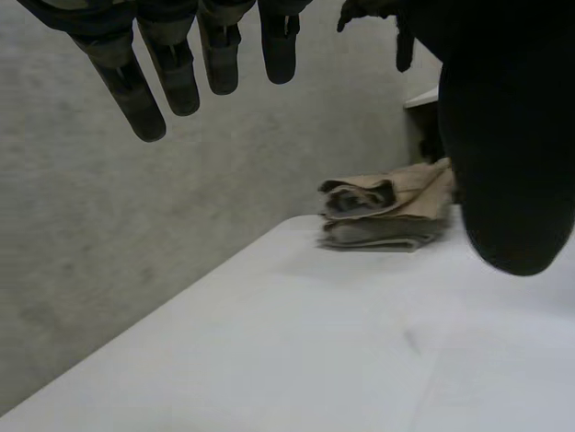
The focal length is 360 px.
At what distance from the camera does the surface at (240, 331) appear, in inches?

21.0 inches

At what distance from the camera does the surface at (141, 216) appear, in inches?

27.6 inches

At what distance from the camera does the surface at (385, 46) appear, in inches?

60.9 inches

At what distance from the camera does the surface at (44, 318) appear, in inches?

22.6 inches

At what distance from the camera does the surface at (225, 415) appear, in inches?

15.1 inches

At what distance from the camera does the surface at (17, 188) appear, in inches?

21.8 inches

